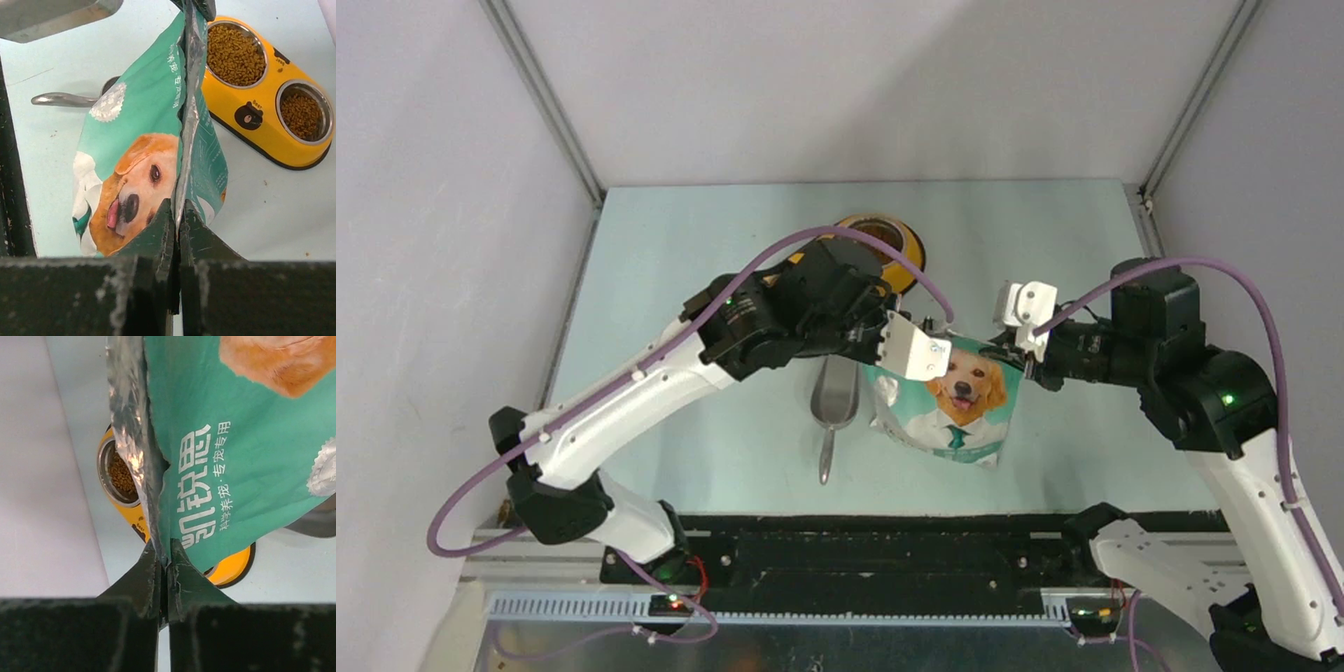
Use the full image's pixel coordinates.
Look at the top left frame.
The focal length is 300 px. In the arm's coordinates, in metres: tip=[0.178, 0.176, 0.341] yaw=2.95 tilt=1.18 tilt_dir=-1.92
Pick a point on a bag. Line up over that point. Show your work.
Bag: at (135, 133)
Going straight down, the gripper lands at: (102, 236)
Offset right in the image ≈ -0.007 m (measured in the arm's xy plane; from this camera angle, the point appears right of the landing spot)
Offset up in the image ≈ 0.067 m
Image right, in the arm's axes = (cos(yaw), sin(yaw)) = (cos(2.95), sin(2.95)) = (-0.982, 0.190)
Image up, in the arm's axes = (-sin(yaw), cos(yaw)) = (-0.190, -0.982)
Move = offset right × image right + offset up × image up = -0.007 × (-0.982, 0.190) + 0.067 × (-0.190, -0.982) = (-0.006, -0.067) m
New position = tip + move = (0.178, 0.176) + (-0.006, -0.067) = (0.172, 0.109) m
Length of the move = √((-0.006)² + (-0.067)²) = 0.067 m
Lined up to begin with (within 0.02 m)? 0.067 ≥ 0.02, so no
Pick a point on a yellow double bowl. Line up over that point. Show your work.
Yellow double bowl: at (261, 130)
Going straight down, the gripper lands at: (102, 236)
Offset right in the image ≈ 0.264 m
Offset up in the image ≈ 0.191 m
Image right, in the arm's axes = (cos(yaw), sin(yaw)) = (cos(2.95), sin(2.95)) = (-0.982, 0.190)
Image up, in the arm's axes = (-sin(yaw), cos(yaw)) = (-0.190, -0.982)
Move = offset right × image right + offset up × image up = 0.264 × (-0.982, 0.190) + 0.191 × (-0.190, -0.982) = (-0.296, -0.137) m
New position = tip + move = (0.178, 0.176) + (-0.296, -0.137) = (-0.118, 0.039) m
Length of the move = √((-0.296)² + (-0.137)²) = 0.326 m
Lined up to begin with (within 0.02 m)? 0.326 ≥ 0.02, so no
